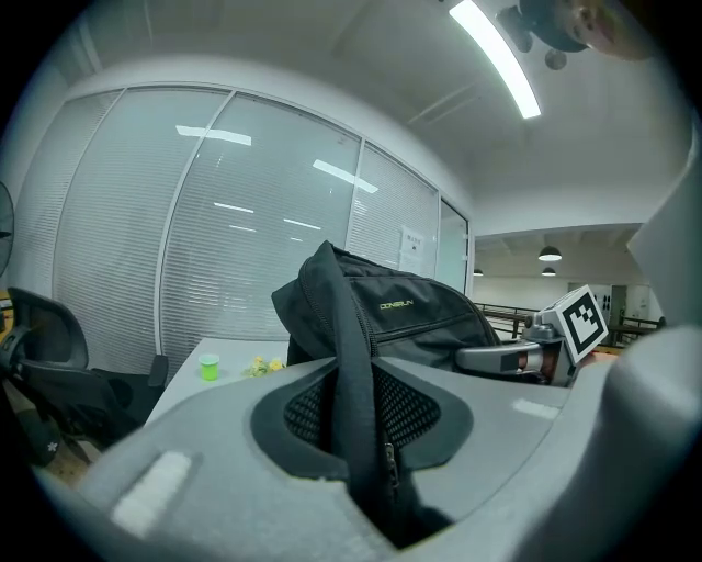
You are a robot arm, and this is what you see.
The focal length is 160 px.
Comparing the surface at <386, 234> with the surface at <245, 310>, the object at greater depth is the surface at <386, 234>.
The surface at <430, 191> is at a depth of 1.67 m.
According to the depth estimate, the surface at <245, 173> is 0.78 m from the camera.
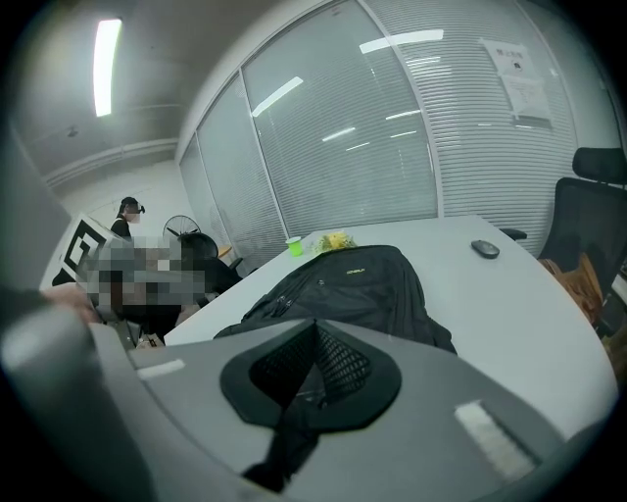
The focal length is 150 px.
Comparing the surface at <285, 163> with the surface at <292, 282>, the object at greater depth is the surface at <285, 163>.
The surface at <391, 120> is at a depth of 0.56 m.
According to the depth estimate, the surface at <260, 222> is 1.36 m from the camera.
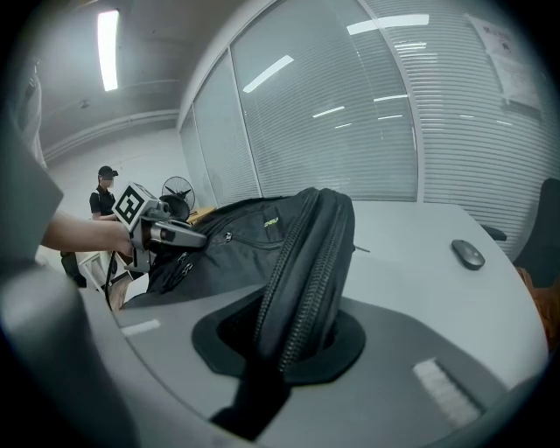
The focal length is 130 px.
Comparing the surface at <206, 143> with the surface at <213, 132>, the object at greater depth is the surface at <206, 143>.
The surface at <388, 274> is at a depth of 0.20 m.
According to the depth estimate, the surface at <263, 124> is 0.83 m from the camera.
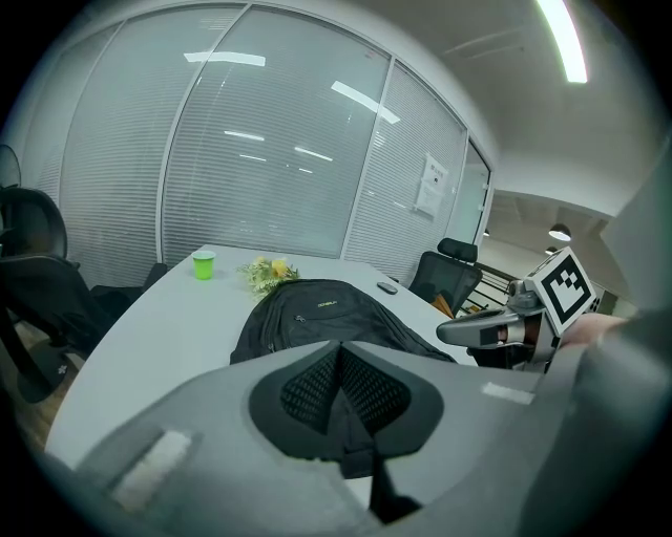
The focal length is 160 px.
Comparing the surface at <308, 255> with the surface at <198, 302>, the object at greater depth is the surface at <308, 255>.
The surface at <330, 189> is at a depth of 0.86 m.
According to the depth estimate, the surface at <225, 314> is 0.31 m from the camera.
